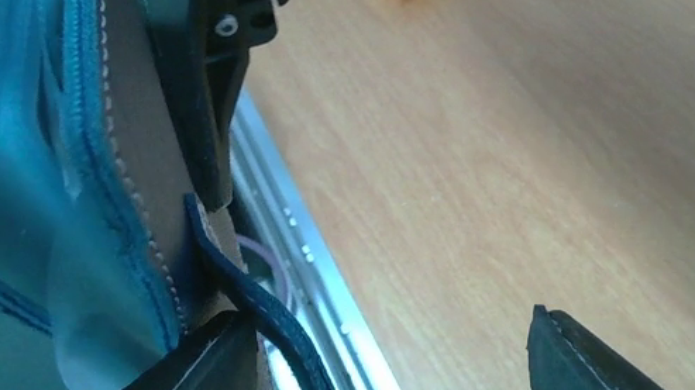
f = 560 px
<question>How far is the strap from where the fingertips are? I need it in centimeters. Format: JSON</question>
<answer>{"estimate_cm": 2.0}</answer>
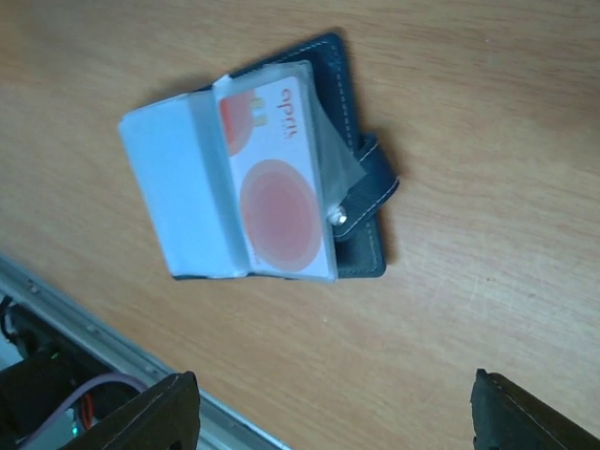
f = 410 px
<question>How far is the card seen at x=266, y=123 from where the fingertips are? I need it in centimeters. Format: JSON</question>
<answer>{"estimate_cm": 12.6}</answer>
